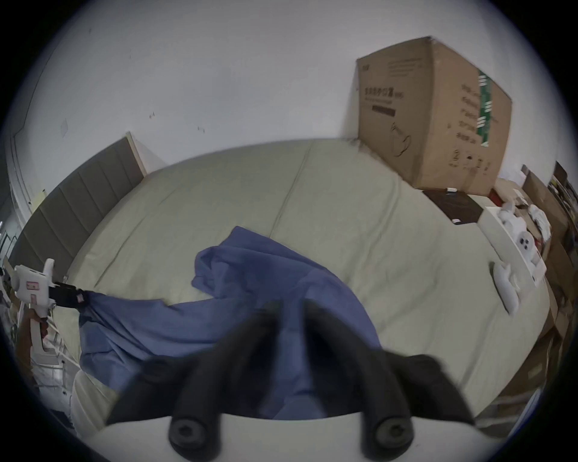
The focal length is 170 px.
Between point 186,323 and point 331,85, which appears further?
point 331,85

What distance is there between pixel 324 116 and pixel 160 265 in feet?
3.267

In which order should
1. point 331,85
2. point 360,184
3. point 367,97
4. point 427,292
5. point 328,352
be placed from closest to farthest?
point 328,352
point 427,292
point 360,184
point 367,97
point 331,85

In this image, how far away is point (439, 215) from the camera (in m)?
0.333

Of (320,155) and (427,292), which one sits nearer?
(427,292)

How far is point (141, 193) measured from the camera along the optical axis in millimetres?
658

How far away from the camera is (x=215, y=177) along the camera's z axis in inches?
23.59

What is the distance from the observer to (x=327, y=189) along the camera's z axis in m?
0.445

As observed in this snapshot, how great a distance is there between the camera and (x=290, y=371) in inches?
6.20

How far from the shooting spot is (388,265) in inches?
10.21

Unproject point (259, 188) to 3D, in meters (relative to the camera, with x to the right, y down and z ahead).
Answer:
(-0.088, -0.127, 0.488)

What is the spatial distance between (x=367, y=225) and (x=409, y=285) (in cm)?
15.1

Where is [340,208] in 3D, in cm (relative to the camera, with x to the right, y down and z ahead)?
(12.0, -5.3, 38.0)

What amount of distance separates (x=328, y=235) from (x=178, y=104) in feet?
3.673

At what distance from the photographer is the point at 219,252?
281mm

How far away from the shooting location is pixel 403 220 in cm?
33.3

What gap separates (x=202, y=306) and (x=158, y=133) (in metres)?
1.193

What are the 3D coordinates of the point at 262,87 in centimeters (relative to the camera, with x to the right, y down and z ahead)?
(-13.8, -76.2, 68.6)

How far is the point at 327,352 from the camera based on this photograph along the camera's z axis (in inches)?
2.49

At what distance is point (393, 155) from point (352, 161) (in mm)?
168

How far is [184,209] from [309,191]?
0.371 metres

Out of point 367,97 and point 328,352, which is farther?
point 367,97

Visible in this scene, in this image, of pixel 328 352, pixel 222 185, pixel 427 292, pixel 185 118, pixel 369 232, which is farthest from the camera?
pixel 185 118
